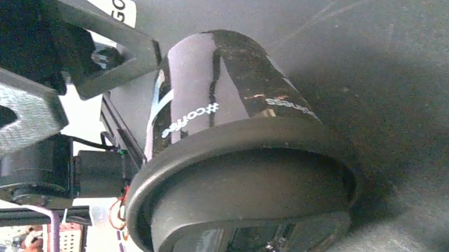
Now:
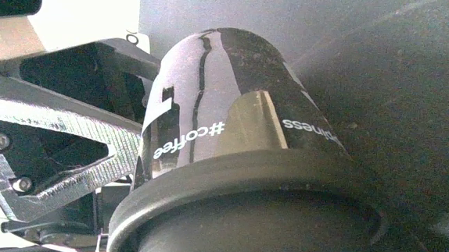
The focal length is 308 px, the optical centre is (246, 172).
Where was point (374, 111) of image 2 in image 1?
[364, 79]
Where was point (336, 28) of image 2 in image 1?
[336, 5]
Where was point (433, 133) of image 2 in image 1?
[412, 98]
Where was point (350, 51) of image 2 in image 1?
[346, 26]
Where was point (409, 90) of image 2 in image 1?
[395, 61]
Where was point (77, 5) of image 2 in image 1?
out of view
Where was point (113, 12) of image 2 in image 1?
out of view
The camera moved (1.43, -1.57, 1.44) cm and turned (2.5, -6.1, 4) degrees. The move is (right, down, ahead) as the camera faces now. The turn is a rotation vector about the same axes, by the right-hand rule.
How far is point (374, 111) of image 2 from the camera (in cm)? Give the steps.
Same point in image 1: (364, 79)
Lens distortion: small
Without the rotation = (364, 79) rotated by (-2.5, 6.1, -4) degrees = (395, 80)
Disparity in y = 80 - 111 = -31 px
Pixels from centre = 80 - 172 = -92 px
Depth = (focal length * move down - pixels from centre * move ahead) / disparity = (308 * (-1.57) - (-92) * 1.44) / (-31) = (-483.56 - (-132.48)) / (-31) = -351.08 / (-31) = 11.3 cm
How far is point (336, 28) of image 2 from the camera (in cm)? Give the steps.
Same point in image 1: (336, 5)
Lens distortion: small
Without the rotation = (336, 5) rotated by (-2.5, 6.1, -4) degrees = (358, 9)
Disparity in x = 358 - 336 = 22 px
Pixels from centre = 358 - 246 = 112 px
Depth = (focal length * move right - pixels from centre * move ahead) / disparity = (308 * 1.43 - 112 * 1.44) / 22 = (440.44 - 161.28) / 22 = 279.16 / 22 = 12.7 cm
